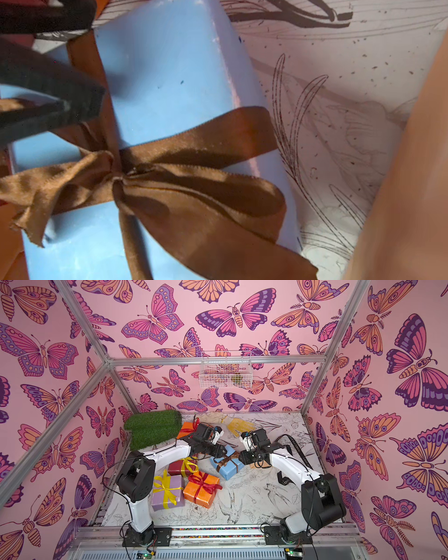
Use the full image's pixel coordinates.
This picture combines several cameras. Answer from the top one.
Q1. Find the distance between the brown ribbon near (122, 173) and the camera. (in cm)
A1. 13.0 centimeters

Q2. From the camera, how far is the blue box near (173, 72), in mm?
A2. 134 millimeters

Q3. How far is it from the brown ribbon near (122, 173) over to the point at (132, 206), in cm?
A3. 2.0 centimeters

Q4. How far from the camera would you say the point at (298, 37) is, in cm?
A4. 20.2 centimeters

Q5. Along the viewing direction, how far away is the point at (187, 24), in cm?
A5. 13.4 centimeters

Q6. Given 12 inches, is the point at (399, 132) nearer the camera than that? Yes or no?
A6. yes

